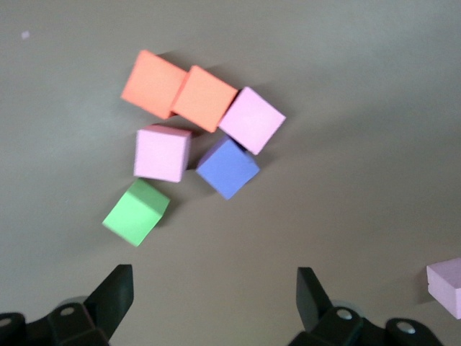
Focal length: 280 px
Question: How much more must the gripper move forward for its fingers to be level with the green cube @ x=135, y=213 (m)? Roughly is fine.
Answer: 0.22

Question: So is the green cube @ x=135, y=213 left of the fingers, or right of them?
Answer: left

